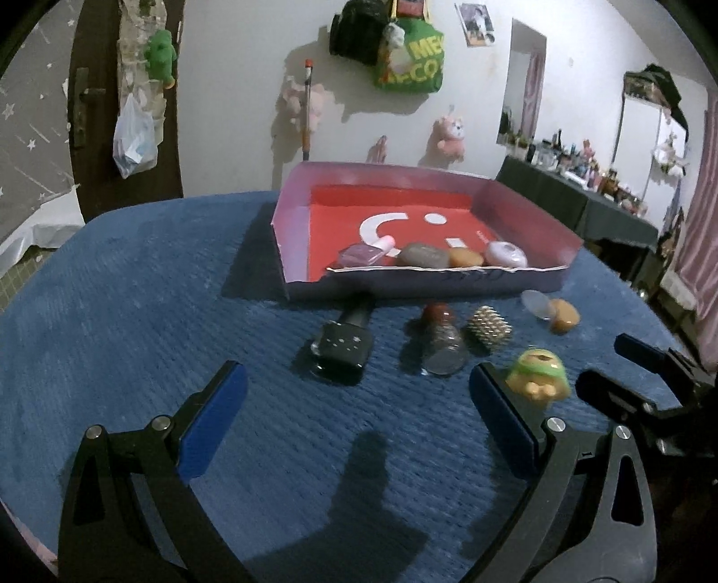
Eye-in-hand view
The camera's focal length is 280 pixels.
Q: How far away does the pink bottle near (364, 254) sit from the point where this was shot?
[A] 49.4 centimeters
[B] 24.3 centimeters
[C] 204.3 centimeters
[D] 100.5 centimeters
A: B
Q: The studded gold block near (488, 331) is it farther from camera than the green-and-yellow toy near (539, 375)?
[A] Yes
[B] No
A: A
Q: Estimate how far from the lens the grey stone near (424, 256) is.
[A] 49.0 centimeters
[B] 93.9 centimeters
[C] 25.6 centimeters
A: C
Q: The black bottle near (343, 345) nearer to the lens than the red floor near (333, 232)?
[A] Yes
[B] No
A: A
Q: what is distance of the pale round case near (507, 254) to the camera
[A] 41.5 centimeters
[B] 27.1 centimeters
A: B
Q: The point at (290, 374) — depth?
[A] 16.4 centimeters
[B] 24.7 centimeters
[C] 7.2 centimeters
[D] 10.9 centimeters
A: A
